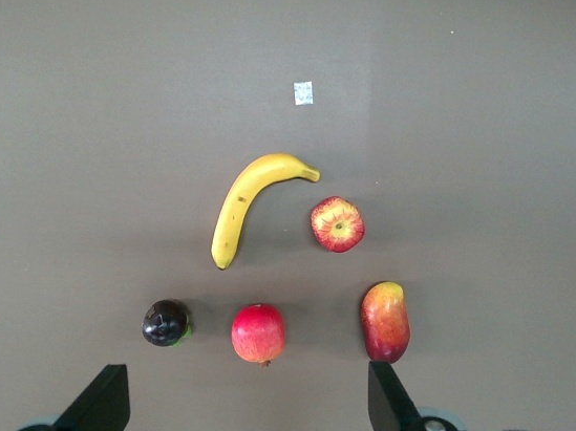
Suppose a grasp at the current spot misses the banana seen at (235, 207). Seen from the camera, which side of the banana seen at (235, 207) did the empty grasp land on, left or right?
Right.
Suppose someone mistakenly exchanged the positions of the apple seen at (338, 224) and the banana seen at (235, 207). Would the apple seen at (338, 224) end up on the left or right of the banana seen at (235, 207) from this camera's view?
Left.
